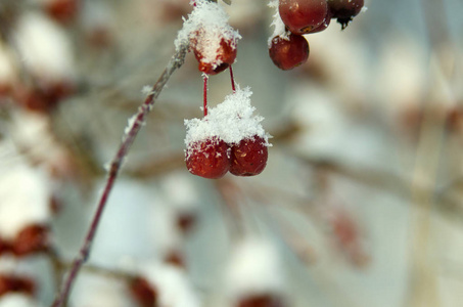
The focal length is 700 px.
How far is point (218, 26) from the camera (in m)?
0.159
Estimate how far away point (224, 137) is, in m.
0.170
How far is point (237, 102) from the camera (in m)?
0.166
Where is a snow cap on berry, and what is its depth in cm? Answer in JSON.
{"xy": [228, 121], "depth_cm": 16.8}
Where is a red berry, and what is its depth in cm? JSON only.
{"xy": [209, 158], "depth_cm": 16.4}
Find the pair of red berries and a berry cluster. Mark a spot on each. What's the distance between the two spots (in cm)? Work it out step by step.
Pair of red berries: at (227, 158), depth ≈ 16.9 cm
Berry cluster: at (227, 140), depth ≈ 17.0 cm
Gap in the image plane ≈ 0.4 cm
Depth gap = 17.0 − 16.9 = 0.1 cm
Distance = √(gap in the image plane² + depth gap²) = √(0.4² + 0.1²) = 0.4 cm
